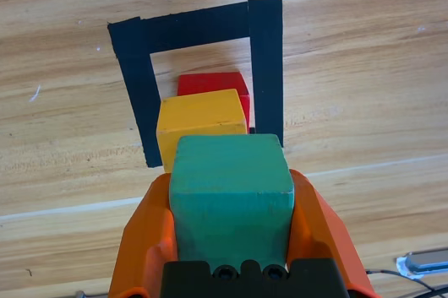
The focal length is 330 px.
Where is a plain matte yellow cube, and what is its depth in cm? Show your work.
Location: (214, 112)
Edges: (157, 138), (244, 116)
Size in the image = √((244 - 157)² + (138 - 116)²) = 90 px
Physical size ≈ 4.0 cm
Depth = focal length × physical size / size in the image = 330 × 4.0 / 90 = 14.7 cm
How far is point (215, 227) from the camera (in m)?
0.115
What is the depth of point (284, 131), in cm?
24.0
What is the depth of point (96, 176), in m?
0.254
